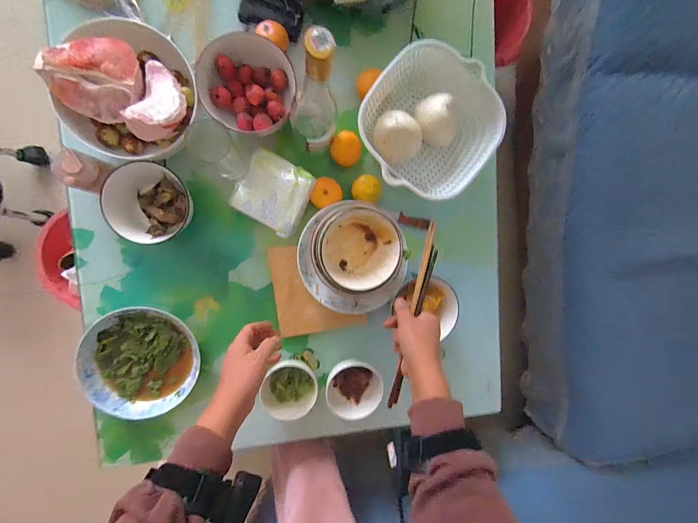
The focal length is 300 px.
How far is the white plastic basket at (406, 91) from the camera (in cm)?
53.7
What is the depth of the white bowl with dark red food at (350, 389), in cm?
56.5
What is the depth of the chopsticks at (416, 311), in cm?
44.5
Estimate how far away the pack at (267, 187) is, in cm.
52.4
